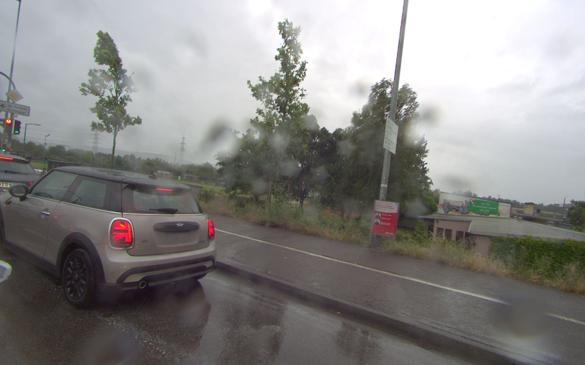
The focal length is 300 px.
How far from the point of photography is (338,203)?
36.8 m

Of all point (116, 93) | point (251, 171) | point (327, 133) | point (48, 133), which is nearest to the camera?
point (116, 93)

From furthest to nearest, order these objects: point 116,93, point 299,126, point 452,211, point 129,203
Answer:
point 452,211 > point 116,93 > point 299,126 > point 129,203

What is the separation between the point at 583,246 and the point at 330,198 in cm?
3134

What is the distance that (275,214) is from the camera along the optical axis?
1011 centimetres

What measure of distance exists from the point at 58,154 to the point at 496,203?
5534 cm

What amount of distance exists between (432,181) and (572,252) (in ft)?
123

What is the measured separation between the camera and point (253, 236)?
7.84 m

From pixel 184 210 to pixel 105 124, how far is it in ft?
52.8

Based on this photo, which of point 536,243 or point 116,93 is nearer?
point 536,243

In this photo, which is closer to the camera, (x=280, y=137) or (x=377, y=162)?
(x=280, y=137)

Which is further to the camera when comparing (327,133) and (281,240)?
(327,133)

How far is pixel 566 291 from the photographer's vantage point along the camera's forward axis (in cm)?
595

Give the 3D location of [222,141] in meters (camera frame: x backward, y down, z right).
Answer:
(-44.52, -7.06, -10.57)

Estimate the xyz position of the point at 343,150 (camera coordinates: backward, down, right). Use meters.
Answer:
(-34.69, -4.51, 5.72)

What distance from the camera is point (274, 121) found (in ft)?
32.8

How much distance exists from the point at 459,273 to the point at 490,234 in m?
12.2

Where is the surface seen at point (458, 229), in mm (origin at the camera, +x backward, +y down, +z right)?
(-34129, 4211, 18692)

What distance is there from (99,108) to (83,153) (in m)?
5.04

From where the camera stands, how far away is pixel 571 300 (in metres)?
5.38

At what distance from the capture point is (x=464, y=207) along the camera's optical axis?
4989 cm

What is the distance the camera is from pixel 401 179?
3395 centimetres

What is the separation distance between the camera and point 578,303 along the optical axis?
5279 mm
